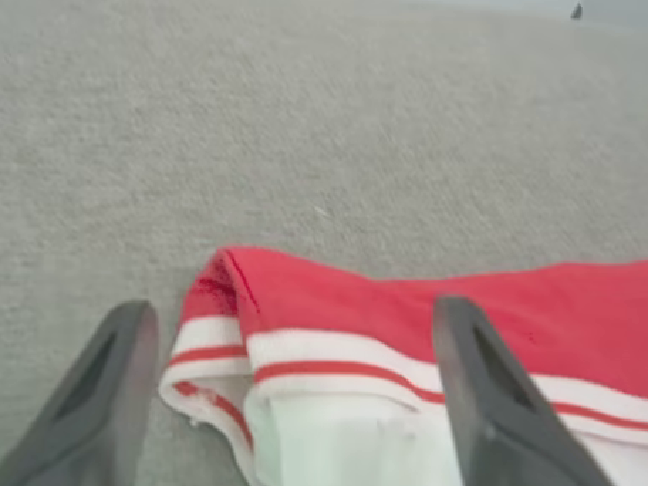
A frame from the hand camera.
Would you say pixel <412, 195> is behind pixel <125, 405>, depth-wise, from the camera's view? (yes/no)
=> Yes
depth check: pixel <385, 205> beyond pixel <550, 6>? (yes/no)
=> No
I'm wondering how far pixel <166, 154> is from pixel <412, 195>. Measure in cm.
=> 9.3
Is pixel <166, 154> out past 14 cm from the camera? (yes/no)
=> Yes
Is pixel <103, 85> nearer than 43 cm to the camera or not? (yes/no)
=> Yes
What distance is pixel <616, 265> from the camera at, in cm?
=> 27.3
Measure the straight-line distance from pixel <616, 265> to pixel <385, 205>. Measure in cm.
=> 9.4
